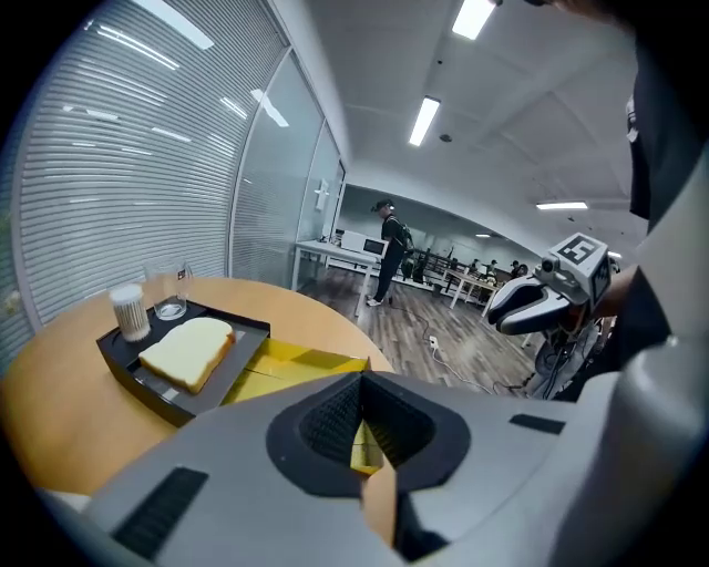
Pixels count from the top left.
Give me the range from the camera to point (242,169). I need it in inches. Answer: 32.4 in.
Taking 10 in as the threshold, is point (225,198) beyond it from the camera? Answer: Yep.
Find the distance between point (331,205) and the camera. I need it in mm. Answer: 3116 mm.
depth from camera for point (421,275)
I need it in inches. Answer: 162.9 in.
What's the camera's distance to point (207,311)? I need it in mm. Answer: 267 mm.
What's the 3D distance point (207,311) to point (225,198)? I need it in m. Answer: 0.965 m.
